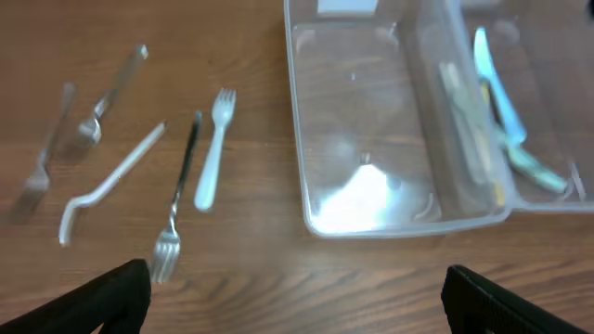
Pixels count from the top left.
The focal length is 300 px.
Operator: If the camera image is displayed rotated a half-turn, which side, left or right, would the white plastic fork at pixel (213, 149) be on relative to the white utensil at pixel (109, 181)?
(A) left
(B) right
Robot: (A) left
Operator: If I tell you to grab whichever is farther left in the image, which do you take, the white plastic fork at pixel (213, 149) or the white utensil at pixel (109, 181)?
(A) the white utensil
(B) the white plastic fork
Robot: (A) the white utensil
